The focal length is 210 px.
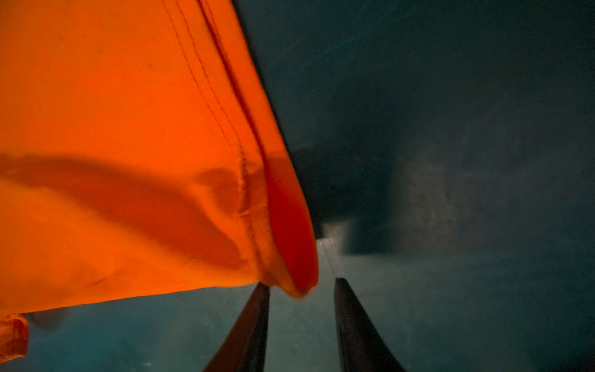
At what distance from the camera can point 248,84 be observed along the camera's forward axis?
0.298ft

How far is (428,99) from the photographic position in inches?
3.08

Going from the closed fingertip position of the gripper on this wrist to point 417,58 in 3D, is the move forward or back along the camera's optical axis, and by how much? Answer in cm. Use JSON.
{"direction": "back", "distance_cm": 1.9}

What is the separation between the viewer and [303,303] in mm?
127

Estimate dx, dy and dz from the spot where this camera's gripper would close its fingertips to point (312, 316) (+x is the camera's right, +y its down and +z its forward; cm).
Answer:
(1.0, 3.1, 3.4)

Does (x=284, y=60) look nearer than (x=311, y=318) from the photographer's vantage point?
Yes

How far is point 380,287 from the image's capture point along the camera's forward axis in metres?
0.11

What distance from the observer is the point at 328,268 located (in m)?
0.11

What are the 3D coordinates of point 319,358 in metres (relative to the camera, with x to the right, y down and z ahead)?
(0.014, 0.115, 0.139)

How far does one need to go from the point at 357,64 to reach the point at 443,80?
0.03 metres

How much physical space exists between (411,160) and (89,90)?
162mm

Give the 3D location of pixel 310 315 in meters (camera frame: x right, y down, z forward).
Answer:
(0.007, 0.081, 0.128)

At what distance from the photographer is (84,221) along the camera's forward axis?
0.373 ft

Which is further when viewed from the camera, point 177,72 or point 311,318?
point 311,318

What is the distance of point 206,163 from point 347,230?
0.255 ft

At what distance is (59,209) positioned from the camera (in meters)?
0.12

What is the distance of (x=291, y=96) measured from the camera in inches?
3.53

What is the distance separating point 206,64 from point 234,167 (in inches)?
1.73

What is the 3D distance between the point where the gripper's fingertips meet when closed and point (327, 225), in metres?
0.03

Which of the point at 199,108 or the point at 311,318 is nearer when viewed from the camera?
the point at 199,108

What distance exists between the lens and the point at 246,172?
100 millimetres

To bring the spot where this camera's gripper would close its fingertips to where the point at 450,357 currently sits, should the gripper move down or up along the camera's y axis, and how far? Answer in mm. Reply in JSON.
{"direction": "down", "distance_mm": 42}

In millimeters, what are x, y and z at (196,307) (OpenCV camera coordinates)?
(-75, 92, 154)

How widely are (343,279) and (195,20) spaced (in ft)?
0.39

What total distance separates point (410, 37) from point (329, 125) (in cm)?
4.0
